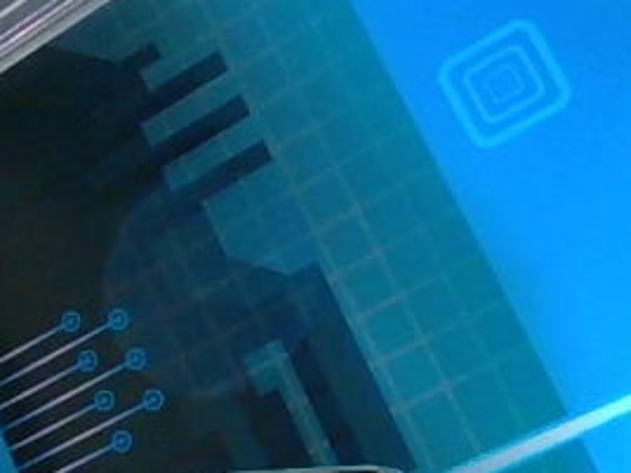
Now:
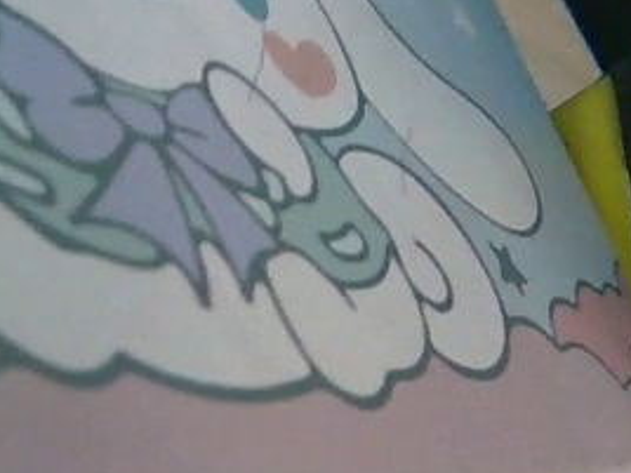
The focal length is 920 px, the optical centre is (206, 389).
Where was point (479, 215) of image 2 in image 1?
out of view
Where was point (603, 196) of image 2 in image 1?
out of view
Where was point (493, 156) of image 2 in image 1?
out of view
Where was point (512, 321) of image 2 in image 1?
out of view
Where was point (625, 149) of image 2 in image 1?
out of view
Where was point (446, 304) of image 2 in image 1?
out of view
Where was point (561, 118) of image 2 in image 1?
out of view
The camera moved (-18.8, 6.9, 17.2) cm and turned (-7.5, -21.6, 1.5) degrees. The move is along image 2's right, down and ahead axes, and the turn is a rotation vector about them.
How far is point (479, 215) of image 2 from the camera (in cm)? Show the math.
In image 1: out of view, so can't triangulate
Depth ≈ 8.9 cm
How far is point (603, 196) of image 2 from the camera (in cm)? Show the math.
In image 1: out of view, so can't triangulate
Depth ≈ 11.8 cm
